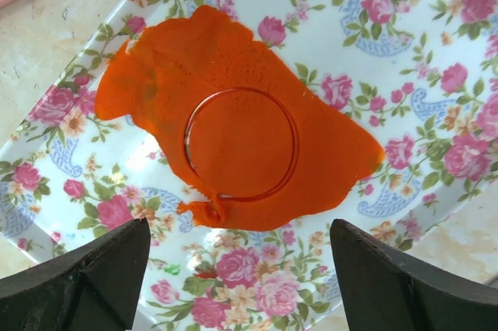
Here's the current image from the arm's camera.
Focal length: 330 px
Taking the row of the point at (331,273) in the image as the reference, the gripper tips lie above it.
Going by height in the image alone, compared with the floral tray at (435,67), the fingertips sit lower.
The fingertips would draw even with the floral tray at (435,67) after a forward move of 9.1 cm.
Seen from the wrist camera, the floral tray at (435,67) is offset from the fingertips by 11.3 cm right.
